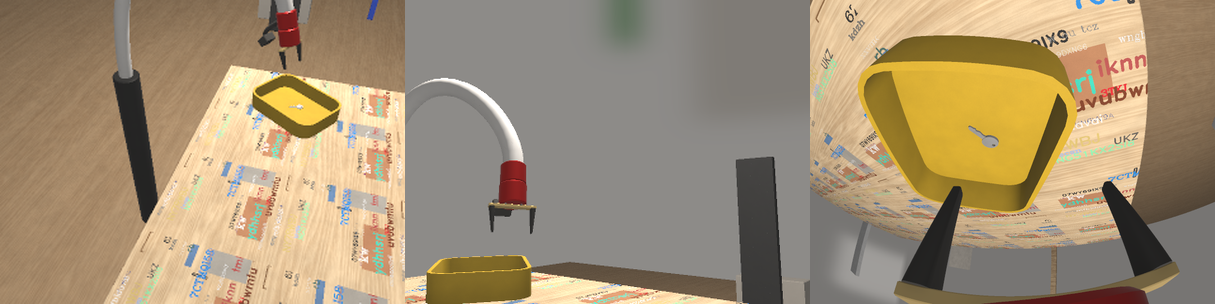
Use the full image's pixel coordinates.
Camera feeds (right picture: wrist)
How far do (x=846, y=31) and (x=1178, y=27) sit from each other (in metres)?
1.229

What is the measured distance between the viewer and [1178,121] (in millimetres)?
1027

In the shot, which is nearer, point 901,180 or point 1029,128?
point 1029,128

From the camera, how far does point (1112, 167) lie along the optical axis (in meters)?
0.246

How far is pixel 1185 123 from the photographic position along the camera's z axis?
1.030 metres

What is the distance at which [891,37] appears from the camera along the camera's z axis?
0.384 feet

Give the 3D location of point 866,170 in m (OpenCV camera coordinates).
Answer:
(-0.320, 0.040, 0.323)

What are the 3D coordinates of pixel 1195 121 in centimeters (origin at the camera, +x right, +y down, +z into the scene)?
(148.5, -24.9, 98.6)

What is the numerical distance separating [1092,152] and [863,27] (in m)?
0.288

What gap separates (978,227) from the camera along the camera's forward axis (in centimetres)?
55.8

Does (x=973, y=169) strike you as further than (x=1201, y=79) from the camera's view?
No

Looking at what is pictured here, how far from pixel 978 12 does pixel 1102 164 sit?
235 millimetres

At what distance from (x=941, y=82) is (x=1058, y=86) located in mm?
108

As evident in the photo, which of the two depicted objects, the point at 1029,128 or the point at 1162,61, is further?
the point at 1162,61

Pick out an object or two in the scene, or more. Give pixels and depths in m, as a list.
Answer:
- tray [957, 101]: 0.172 m
- key [987, 139]: 0.209 m

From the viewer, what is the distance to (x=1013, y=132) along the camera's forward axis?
20.1 cm

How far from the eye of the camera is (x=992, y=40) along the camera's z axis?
0.390ft

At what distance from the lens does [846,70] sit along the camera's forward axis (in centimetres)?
13.7
